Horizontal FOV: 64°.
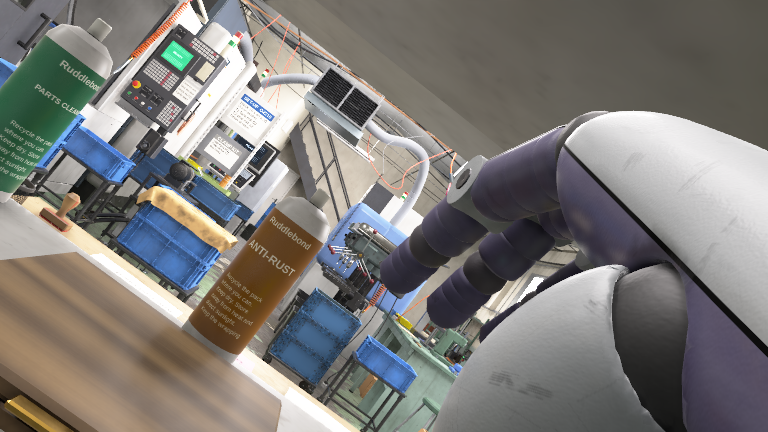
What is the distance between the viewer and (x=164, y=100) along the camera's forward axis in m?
4.66

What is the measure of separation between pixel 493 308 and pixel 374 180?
533.7 cm

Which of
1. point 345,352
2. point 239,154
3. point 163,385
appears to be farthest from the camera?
point 345,352

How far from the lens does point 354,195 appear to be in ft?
55.56

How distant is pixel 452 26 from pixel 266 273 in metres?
0.30

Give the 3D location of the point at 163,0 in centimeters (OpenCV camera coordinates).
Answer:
(-185.0, -180.8, 513.5)

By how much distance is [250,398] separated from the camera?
0.43 m

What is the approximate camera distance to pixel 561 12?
38.4 cm

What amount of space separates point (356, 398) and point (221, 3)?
413.4 cm

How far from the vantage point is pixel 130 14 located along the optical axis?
200.93 inches

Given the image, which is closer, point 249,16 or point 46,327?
point 46,327

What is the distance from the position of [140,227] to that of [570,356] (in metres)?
3.26

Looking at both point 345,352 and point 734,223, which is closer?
point 734,223

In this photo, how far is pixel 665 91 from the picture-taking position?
38.4 centimetres

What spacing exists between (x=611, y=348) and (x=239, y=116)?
6.04 meters

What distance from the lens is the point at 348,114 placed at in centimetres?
777.3

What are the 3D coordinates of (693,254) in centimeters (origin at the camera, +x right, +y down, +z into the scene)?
(3.8, 0.5, 7.6)

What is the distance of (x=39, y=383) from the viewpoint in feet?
0.87

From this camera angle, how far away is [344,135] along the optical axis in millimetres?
8436

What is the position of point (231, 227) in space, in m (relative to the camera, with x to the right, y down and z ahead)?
(-3.114, 0.235, 12.493)

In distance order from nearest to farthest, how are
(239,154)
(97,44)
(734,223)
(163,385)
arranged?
1. (734,223)
2. (163,385)
3. (97,44)
4. (239,154)

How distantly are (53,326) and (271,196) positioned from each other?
53.774 feet

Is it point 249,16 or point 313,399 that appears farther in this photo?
point 249,16
